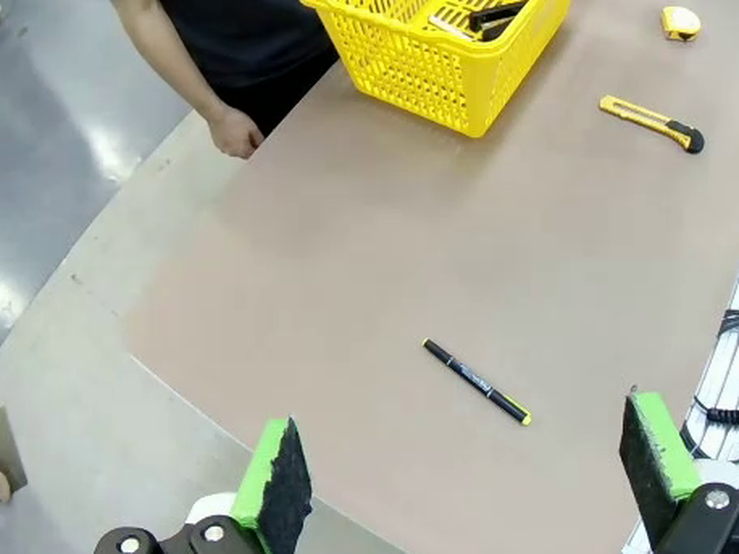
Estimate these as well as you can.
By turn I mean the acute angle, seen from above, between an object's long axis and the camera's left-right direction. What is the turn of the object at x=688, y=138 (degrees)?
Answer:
Approximately 36 degrees.
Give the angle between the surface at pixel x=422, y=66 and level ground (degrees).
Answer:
Approximately 82 degrees.
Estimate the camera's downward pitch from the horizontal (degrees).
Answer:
Approximately 63 degrees.
